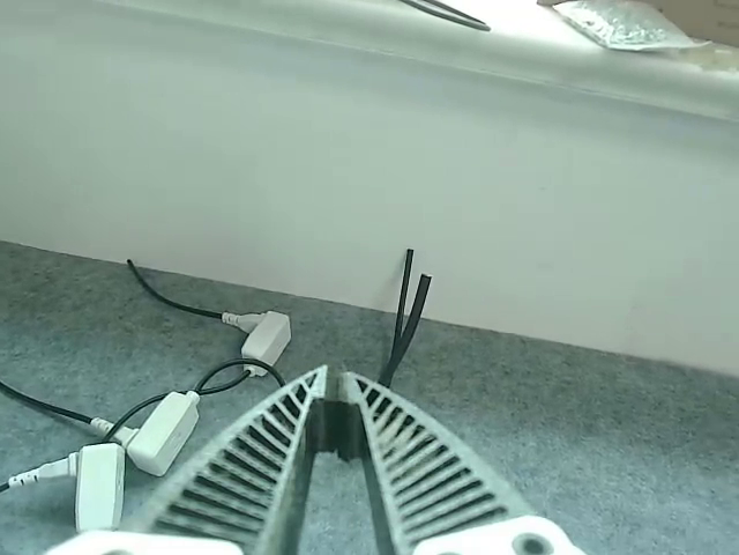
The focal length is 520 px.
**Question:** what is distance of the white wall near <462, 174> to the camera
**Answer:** 0.391 m or so.

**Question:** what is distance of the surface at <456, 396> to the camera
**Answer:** 0.432 m or so.

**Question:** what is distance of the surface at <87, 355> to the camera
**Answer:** 0.416 m or so.

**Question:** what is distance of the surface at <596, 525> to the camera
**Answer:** 0.364 m or so.

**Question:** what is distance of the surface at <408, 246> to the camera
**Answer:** 0.443 m or so.

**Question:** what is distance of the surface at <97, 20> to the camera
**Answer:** 0.349 m or so.

